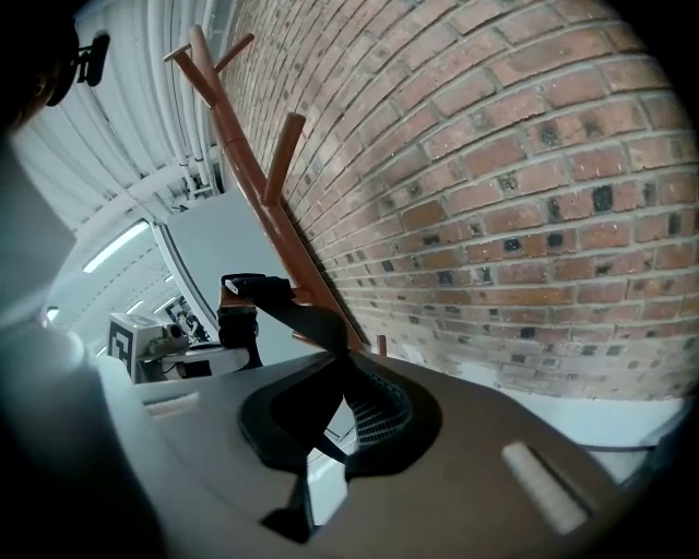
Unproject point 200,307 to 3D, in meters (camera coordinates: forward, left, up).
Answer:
(0.511, 0.595, -0.125)

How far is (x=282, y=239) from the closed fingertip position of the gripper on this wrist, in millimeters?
127

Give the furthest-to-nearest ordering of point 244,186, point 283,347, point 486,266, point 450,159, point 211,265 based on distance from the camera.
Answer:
point 283,347 → point 211,265 → point 486,266 → point 450,159 → point 244,186

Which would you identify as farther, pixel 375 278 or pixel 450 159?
pixel 375 278

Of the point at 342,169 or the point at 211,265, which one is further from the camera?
the point at 211,265

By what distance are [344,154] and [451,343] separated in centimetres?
68.8

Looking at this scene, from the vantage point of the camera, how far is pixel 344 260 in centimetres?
69.4

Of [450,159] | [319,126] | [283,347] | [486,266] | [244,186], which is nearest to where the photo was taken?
[244,186]

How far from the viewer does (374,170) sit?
1.198 ft

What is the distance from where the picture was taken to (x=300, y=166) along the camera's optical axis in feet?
1.773

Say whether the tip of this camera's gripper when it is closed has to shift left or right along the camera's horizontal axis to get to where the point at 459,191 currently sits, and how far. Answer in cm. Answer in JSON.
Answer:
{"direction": "right", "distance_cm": 21.7}

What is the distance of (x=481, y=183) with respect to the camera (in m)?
0.225

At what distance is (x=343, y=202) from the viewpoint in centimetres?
50.5

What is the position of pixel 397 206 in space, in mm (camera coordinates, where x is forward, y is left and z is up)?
(384, -116, 173)

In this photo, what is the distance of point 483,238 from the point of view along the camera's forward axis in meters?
0.275

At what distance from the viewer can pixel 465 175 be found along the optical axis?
9.31 inches

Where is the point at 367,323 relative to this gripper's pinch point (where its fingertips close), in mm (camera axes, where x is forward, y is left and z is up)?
(785, -101, -214)

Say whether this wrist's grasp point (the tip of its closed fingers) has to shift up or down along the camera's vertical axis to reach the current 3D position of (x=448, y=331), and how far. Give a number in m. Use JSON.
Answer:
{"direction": "down", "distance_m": 0.131}

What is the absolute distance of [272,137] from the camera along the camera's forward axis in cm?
54.5

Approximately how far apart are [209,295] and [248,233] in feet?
0.982

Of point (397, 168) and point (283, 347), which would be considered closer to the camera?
point (397, 168)

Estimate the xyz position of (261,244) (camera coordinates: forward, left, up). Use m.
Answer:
(0.650, 0.384, 0.138)

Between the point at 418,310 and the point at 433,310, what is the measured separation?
57mm

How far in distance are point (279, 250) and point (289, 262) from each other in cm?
1.8

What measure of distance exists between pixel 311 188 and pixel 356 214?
9.07 inches

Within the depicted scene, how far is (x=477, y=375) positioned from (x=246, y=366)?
2.386ft

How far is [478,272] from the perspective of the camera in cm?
31.7
